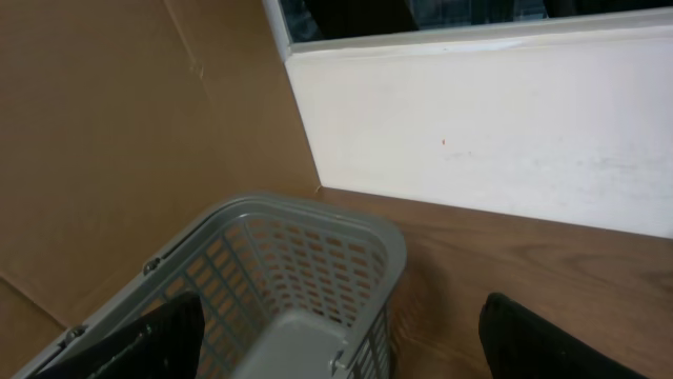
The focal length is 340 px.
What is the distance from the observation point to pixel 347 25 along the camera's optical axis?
70.7 centimetres

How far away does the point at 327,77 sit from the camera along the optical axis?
0.750 m

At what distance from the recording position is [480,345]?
532 mm

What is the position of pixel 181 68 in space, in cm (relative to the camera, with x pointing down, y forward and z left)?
(-19.8, 55.5, 25.8)

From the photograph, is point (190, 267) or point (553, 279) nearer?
point (190, 267)

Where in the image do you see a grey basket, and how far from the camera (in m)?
[317, 264], 0.496 m

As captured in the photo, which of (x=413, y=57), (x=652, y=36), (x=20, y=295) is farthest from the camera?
(x=413, y=57)

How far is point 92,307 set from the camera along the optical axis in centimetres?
49.0

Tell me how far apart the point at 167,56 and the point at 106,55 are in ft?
0.299

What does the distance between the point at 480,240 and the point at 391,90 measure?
1.168 feet

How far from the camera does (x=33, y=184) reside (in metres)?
0.412

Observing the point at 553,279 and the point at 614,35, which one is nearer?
the point at 614,35

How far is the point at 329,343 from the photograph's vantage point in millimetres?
554

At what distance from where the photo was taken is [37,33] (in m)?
0.396

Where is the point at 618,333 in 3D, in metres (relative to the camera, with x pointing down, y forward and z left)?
(0.213, 0.502, -0.416)

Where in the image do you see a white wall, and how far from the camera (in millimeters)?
(494, 126), 638 millimeters

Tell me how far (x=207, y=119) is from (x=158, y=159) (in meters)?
0.118

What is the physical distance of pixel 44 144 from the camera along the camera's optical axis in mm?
416

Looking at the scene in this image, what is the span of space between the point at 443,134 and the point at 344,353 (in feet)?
1.739
